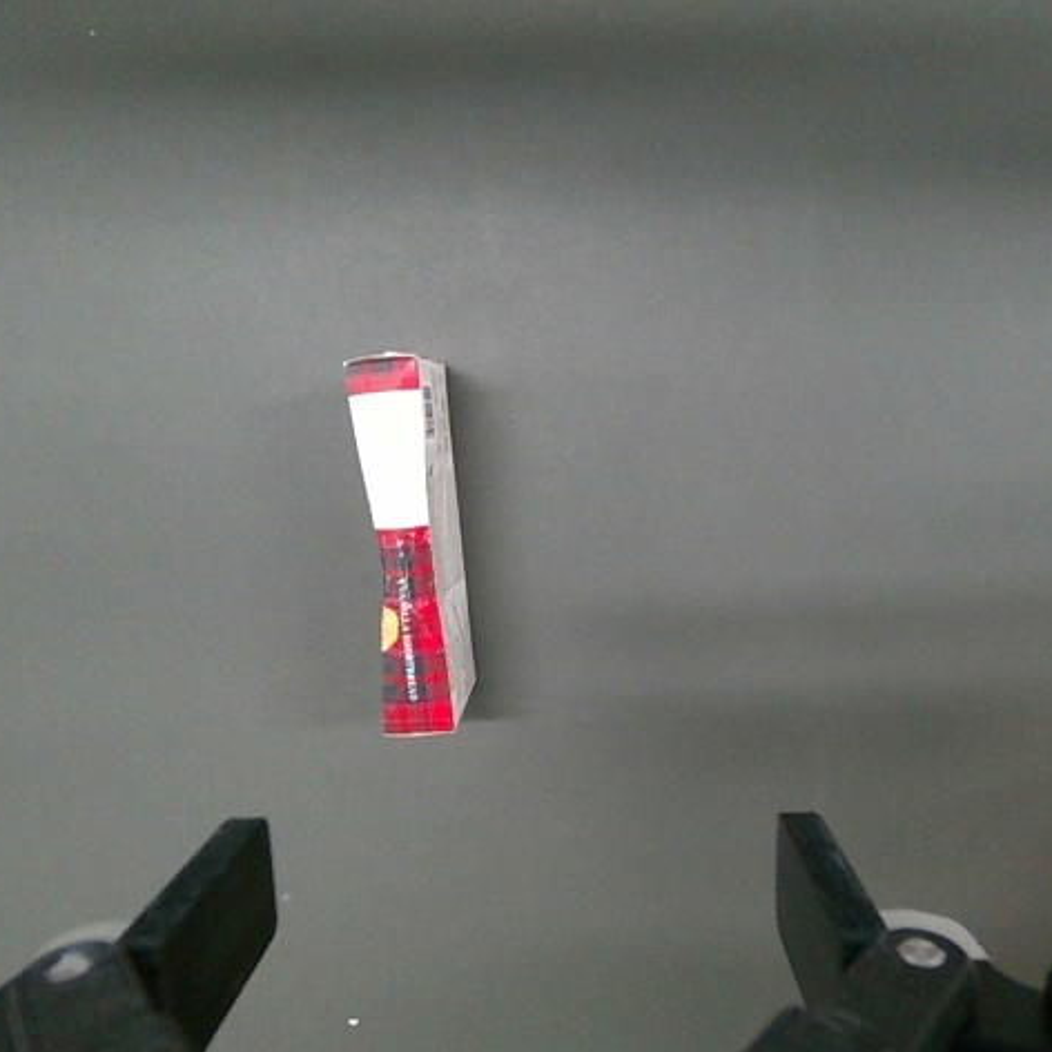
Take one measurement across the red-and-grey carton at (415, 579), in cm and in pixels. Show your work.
Physical span ≈ 21.4 cm
Edge pixels: (393, 352), (431, 733)
Span in the image = √((431 − 393)² + (733 − 352)²) = 383 px
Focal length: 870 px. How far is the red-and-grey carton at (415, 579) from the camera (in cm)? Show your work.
Depth = focal length × physical span ÷ span in the image = 870 × 21.4 ÷ 383 = 48.6 cm
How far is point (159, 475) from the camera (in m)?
0.53
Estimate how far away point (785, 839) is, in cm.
13.1
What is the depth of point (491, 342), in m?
0.51
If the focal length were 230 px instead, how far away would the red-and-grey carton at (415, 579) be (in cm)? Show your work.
Depth = focal length × physical span ÷ span in the image = 230 × 21.4 ÷ 383 = 12.9 cm
